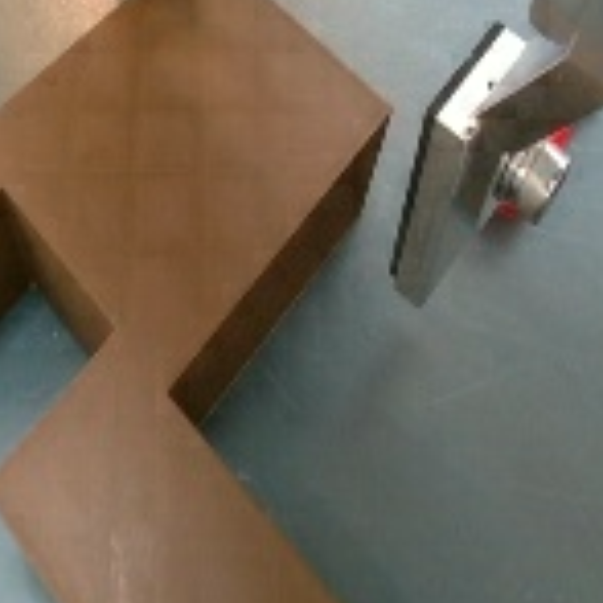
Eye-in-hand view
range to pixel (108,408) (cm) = 11.7
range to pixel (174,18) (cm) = 15.5
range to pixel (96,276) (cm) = 12.7
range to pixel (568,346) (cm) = 16.5
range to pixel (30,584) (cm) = 12.7
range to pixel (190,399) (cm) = 13.4
